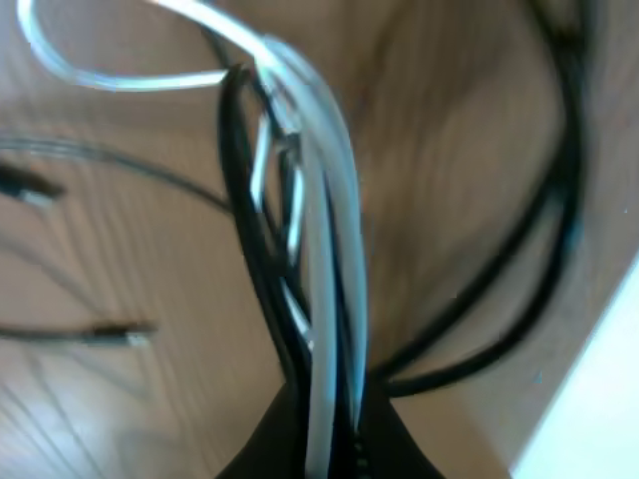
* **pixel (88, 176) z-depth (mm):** 234
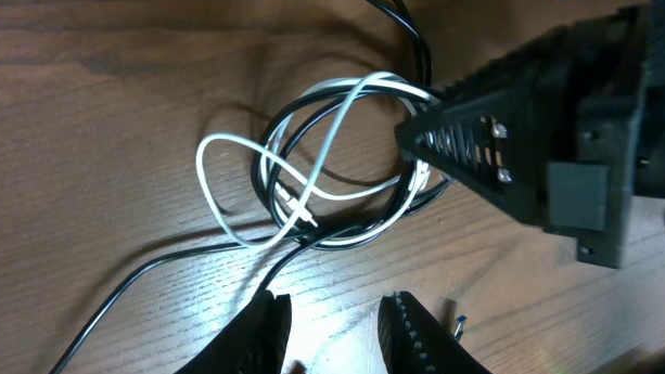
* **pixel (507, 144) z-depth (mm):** 132
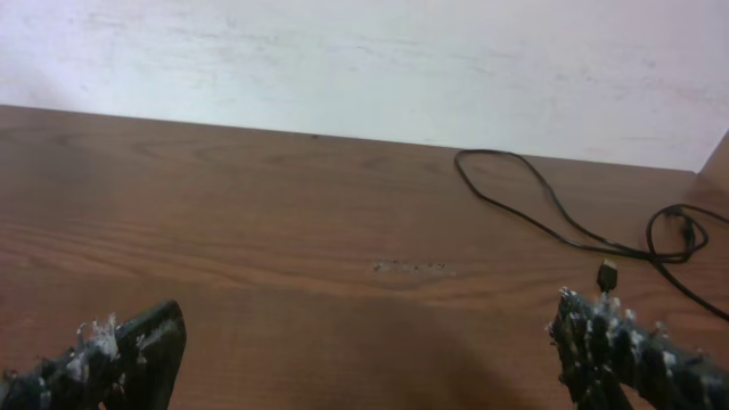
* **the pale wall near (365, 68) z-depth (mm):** 556
